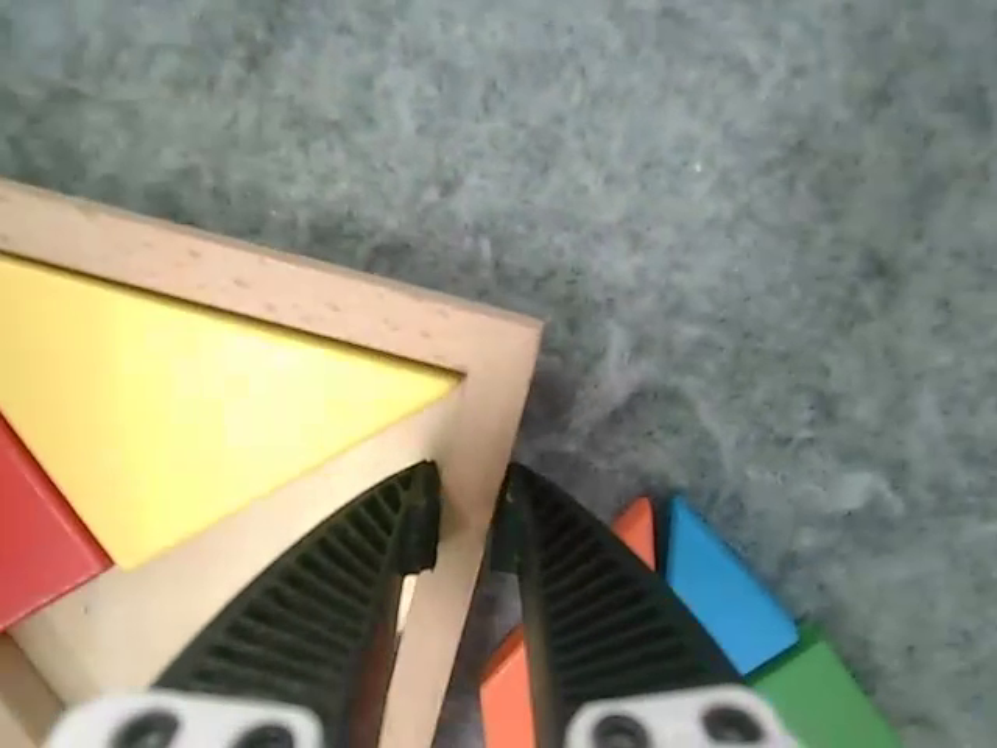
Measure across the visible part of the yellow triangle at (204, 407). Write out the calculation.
True size ≈ 4.3 cm
Opposite edges: (167, 549), (230, 313)
Size in the image = sqrt((230 - 167)^2 + (549 - 313)^2) = 244 px
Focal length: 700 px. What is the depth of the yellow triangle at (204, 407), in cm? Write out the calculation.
Depth = focal length * true size / size in the image = 700 * 4.3 / 244 = 12.3 cm
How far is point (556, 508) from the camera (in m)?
0.112
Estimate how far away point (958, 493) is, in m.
0.132
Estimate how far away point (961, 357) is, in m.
0.127
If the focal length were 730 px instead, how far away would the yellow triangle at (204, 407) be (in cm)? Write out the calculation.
Depth = focal length * true size / size in the image = 730 * 4.3 / 244 = 12.9 cm
